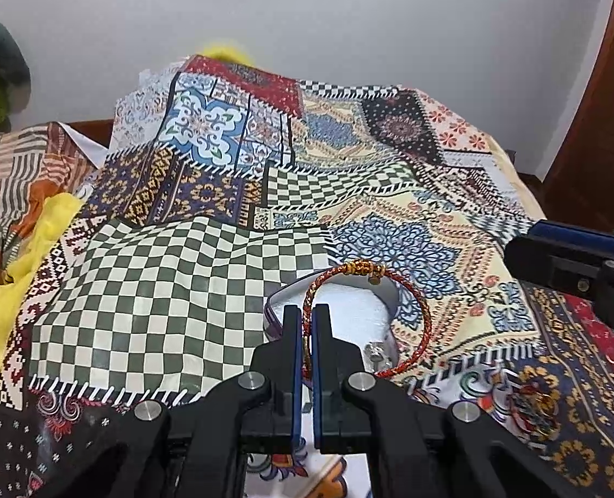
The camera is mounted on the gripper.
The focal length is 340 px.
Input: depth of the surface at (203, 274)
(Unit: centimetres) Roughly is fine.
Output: 26
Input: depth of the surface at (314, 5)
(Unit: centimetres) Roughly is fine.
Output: 104
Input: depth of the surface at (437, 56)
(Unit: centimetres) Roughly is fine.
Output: 126
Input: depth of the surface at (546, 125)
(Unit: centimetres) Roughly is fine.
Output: 161
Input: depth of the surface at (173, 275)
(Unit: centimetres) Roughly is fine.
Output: 25
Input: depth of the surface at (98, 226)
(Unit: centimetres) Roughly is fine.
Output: 33
